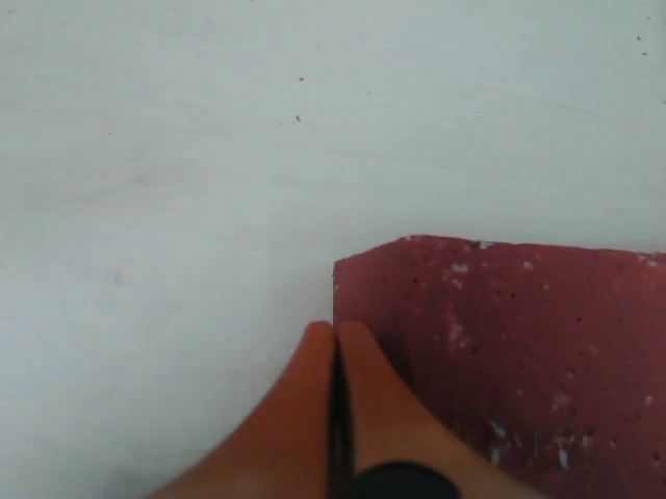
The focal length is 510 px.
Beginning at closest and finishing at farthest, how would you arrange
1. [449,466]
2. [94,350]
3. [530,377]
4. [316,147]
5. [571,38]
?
[449,466]
[530,377]
[94,350]
[316,147]
[571,38]

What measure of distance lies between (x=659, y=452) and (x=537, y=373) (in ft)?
0.111

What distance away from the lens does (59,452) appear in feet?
0.413

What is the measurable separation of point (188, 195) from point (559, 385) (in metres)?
0.106

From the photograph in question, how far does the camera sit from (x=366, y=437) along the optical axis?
0.072 meters

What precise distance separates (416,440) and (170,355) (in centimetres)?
8.8

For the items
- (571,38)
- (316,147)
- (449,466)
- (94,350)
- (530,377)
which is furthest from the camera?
(571,38)

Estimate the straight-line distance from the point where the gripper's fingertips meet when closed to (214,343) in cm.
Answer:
4.1

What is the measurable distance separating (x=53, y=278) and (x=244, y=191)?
5.5 cm

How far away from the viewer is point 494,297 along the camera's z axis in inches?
4.31

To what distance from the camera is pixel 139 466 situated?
0.131 meters

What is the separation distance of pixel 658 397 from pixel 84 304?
0.456 ft

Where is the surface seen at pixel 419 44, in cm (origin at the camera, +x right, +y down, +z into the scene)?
(3.2, -6.6, 18.7)

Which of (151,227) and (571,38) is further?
(571,38)

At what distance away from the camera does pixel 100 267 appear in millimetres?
137

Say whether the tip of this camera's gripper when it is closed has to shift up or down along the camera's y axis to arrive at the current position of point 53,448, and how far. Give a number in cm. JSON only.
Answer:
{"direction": "down", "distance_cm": 2.2}

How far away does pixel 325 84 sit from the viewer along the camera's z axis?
0.171 metres

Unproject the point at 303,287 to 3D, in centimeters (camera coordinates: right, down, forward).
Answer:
(-0.8, 1.9, 15.5)

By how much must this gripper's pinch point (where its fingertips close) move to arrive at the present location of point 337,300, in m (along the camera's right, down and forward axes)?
(0.000, -0.010, 0.027)

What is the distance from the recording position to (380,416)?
0.077 m

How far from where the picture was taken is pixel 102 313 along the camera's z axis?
135mm

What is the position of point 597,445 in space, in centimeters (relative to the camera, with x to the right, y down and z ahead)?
(5.6, 4.6, 10.8)

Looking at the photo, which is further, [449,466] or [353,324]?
[353,324]

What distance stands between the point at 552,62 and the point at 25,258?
19.7cm

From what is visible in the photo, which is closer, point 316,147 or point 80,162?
point 80,162

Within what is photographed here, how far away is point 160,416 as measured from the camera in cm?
13.5

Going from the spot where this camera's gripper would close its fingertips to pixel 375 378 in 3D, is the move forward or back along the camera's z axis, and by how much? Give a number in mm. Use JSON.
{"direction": "back", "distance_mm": 31}
